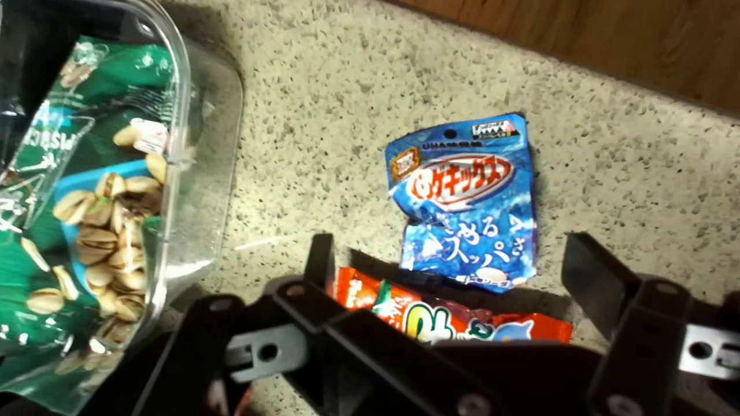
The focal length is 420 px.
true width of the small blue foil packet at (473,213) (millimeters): 70
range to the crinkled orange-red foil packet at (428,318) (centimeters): 25.2
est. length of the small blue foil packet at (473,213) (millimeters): 100
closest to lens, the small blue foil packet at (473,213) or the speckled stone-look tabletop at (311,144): small blue foil packet
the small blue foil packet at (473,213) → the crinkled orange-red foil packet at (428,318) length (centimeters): 6.9
